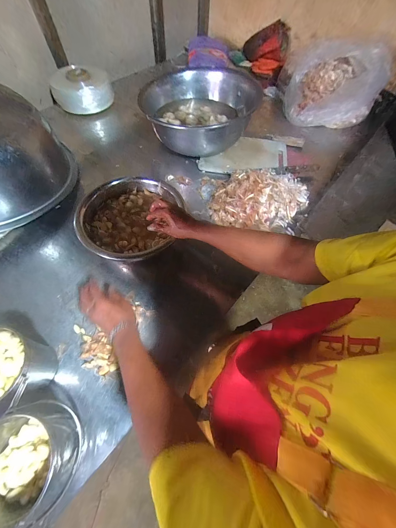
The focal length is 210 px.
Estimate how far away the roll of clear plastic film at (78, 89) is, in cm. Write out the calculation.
Edge pixels: (49, 89), (113, 89)
Physical size ≈ 28.2 cm
Apparent size = 113 - 49 = 64 px
Depth = focal length × physical size / apparent size = 210 × 28.2 / 64 = 92.5 cm
